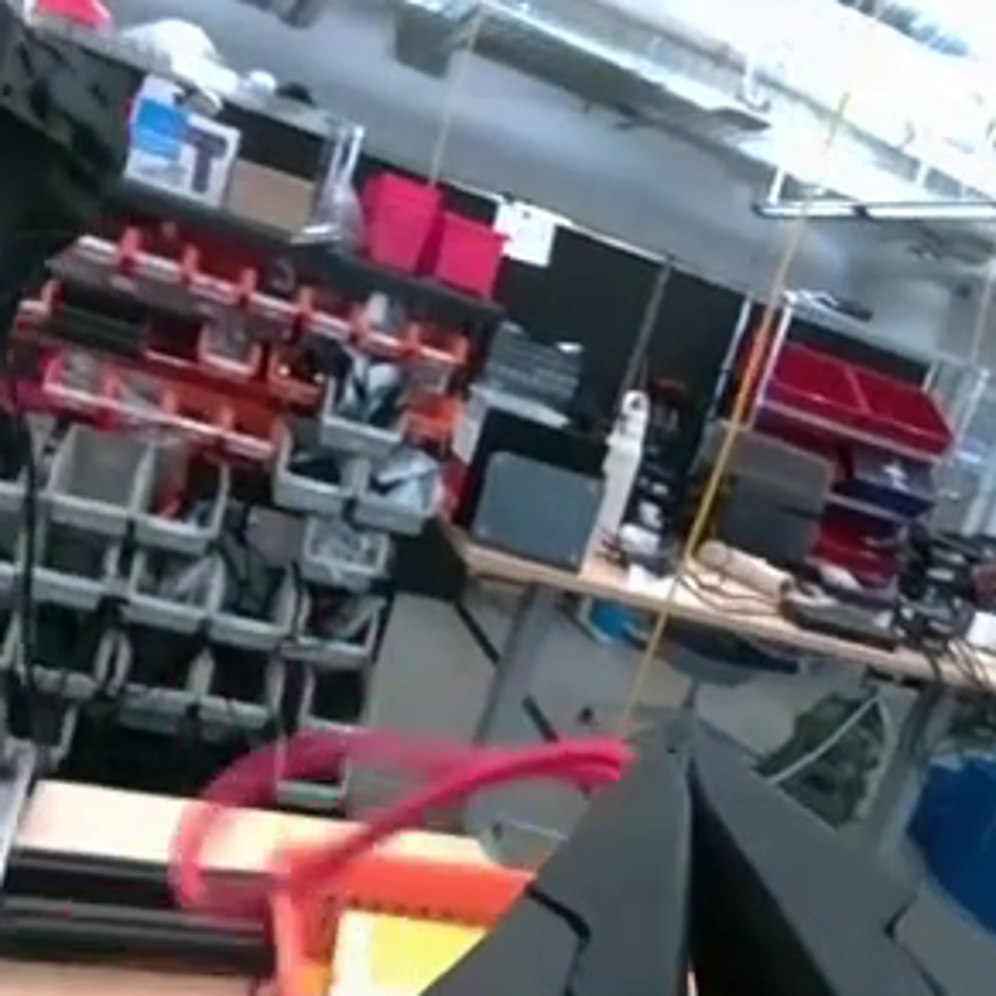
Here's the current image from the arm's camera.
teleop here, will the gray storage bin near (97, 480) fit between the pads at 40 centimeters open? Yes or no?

Yes

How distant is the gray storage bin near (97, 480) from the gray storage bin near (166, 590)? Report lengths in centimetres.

Approx. 24.3 centimeters

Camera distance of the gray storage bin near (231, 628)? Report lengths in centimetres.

Approx. 220.9 centimeters

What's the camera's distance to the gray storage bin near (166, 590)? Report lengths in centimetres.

Approx. 218.9 centimeters

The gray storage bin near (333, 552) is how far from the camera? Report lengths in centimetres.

Approx. 220.4 centimeters

